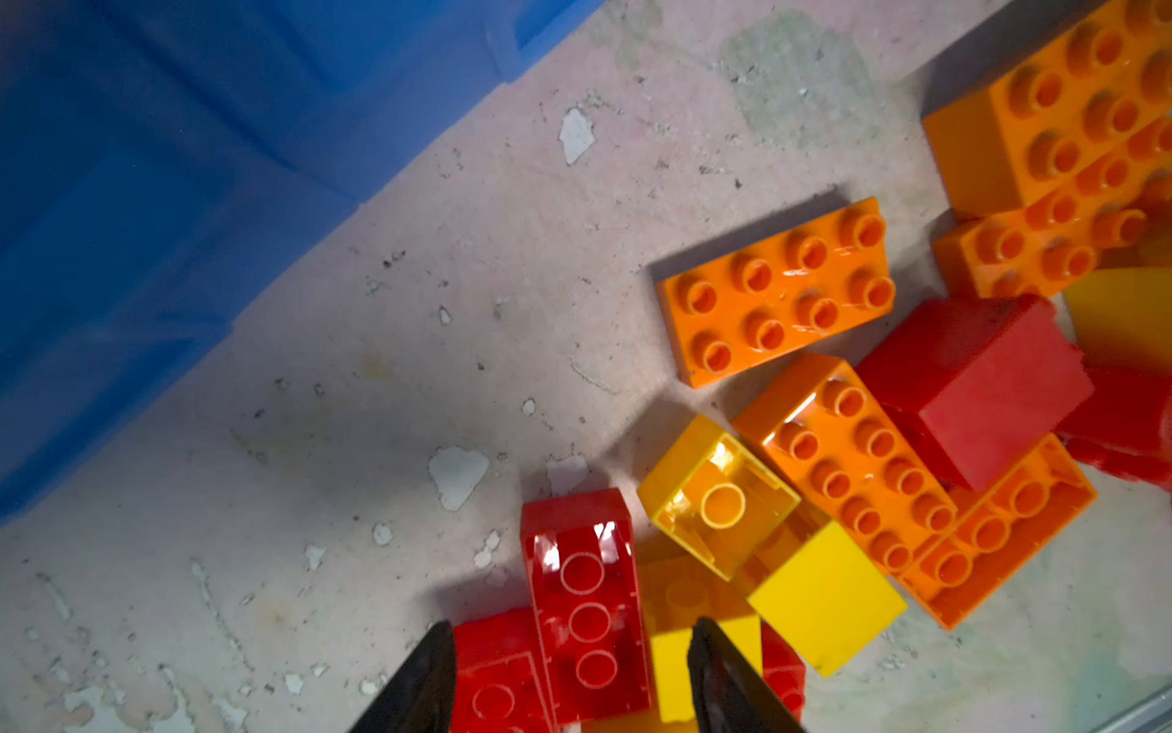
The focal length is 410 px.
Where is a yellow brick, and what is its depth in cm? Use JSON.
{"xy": [714, 497], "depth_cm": 12.0}
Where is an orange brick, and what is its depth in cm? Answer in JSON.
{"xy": [783, 294], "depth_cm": 11.8}
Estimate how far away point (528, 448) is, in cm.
13.0
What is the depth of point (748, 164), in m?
0.12
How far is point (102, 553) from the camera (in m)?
0.13
